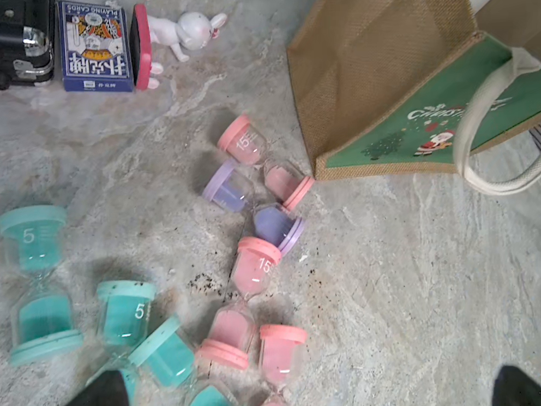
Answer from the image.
Hey, is the canvas bag located at x=388, y=24 within 12 cm of your fingertips right now? Write 1 for yes and 0 for no.

0

Give the horizontal offset in the image from the fingertips to the card box located at x=96, y=43. [cm] Digits only. Count left as positive.

21.0

What is the distance between the camera and the card box located at x=96, y=43 (cm)? Digits only.

36.4

